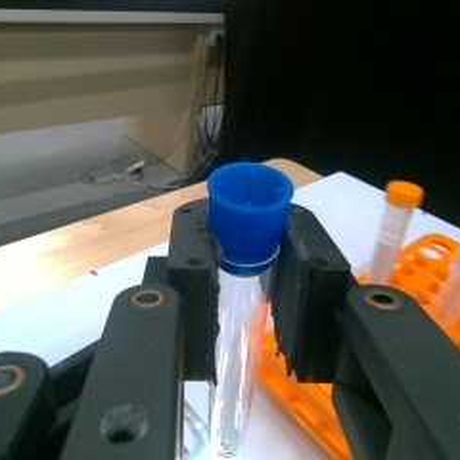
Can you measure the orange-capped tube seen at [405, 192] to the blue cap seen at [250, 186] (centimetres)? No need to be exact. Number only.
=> 22
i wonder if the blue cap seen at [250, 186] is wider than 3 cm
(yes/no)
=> no
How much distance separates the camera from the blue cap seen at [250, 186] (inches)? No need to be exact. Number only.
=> 3
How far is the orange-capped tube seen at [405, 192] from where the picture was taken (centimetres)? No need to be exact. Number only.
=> 27
